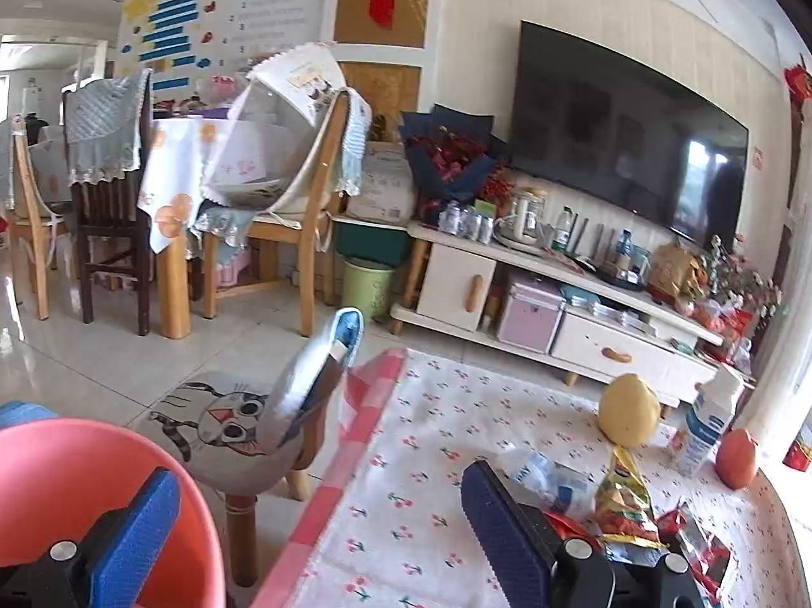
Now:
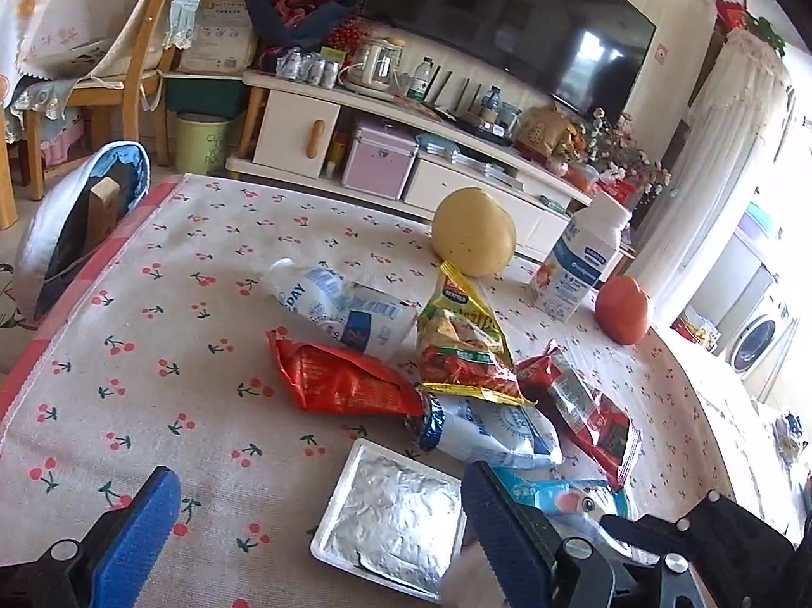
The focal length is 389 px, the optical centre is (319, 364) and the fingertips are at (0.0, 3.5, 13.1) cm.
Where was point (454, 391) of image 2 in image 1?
[619, 539]
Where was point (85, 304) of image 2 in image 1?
[366, 464]
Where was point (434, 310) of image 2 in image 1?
[609, 484]
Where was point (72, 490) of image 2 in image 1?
[381, 601]
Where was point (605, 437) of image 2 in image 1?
[712, 568]
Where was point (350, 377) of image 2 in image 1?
[562, 534]
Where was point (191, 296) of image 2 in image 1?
[445, 467]
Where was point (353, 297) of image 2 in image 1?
[557, 474]
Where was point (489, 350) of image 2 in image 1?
[642, 511]
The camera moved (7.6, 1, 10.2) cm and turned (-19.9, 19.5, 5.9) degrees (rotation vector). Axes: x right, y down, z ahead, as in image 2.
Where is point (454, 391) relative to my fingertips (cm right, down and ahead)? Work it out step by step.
Same point in image 1: (619, 539)
Lens distortion: too large to triangulate
Estimated depth: about 18.2 cm
Right of the camera: about 6.6 cm
Down from the camera: about 1.3 cm
From the fingertips = (right, down, depth) - fingertips = (6.6, 1.3, 18.2) - (0.0, 3.5, 13.1) = (6.6, -2.2, 5.1) cm
Between the fingers? no
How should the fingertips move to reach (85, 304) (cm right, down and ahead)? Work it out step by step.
Same point in image 1: (366, 464)
Lens distortion: too large to triangulate
Estimated depth: about 20.1 cm
Right of the camera: about -14.1 cm
Down from the camera: about -3.6 cm
From the fingertips = (right, down, depth) - fingertips = (-14.1, -3.6, 20.1) - (0.0, 3.5, 13.1) = (-14.1, -7.1, 7.0) cm
Between the fingers? no
